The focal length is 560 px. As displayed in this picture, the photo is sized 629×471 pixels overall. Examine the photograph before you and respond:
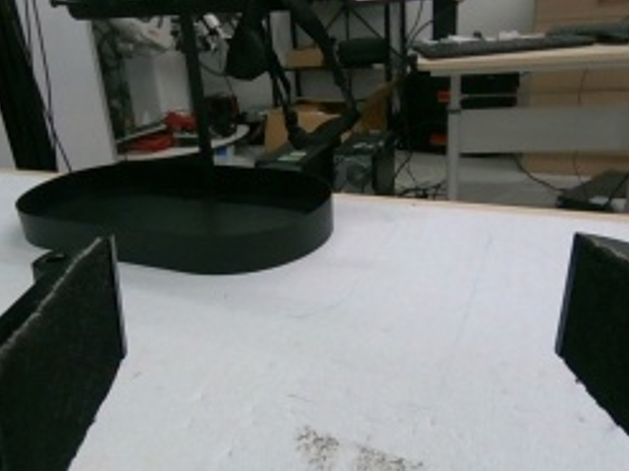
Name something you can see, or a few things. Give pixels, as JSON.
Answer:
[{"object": "strap", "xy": [268, 16]}, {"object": "tray", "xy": [176, 232]}]

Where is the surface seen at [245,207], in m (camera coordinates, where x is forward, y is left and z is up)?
(0.506, 0.064, 0.026)

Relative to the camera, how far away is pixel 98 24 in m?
2.73

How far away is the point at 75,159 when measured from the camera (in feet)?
7.94

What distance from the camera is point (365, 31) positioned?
3.23 meters

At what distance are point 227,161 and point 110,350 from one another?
9.736 ft

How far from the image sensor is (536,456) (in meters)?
0.22

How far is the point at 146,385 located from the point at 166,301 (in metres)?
0.09

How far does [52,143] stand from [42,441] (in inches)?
62.52

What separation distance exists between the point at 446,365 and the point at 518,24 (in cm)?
288.5

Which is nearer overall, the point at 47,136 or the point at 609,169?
the point at 47,136

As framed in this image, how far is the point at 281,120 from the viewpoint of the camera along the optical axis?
2775 millimetres

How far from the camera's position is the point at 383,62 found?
3.00 m

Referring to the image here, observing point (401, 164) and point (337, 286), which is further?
point (401, 164)

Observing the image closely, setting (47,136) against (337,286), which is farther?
(47,136)

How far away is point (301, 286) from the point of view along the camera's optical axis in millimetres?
360

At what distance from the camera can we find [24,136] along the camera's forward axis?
4.642ft

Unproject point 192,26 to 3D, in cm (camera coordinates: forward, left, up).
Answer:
(45.7, 10.2, 17.4)
